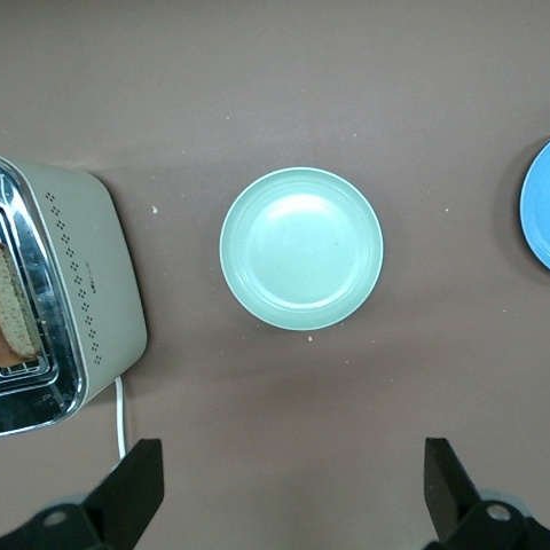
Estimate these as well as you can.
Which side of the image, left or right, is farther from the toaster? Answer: right
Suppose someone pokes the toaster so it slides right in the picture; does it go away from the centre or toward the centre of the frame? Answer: toward the centre
